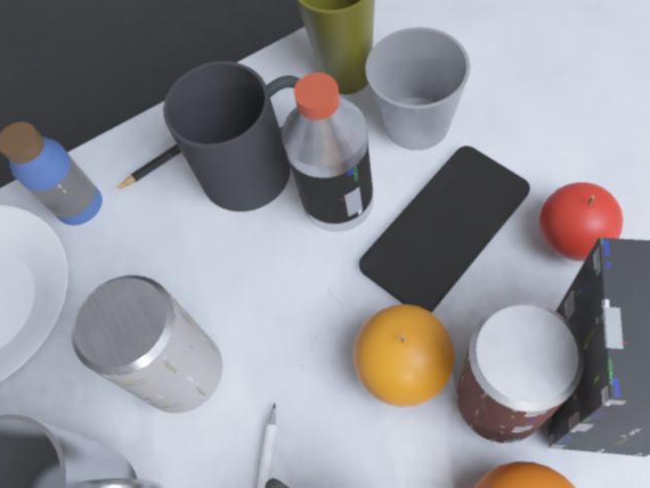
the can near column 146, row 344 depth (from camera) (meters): 0.400
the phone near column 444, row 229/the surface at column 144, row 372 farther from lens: phone near column 444, row 229
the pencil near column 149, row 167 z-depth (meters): 0.598
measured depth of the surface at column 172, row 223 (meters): 0.579
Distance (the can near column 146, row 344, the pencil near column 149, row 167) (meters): 0.243
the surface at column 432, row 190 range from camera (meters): 0.553
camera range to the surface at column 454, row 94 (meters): 0.509
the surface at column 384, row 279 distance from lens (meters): 0.522
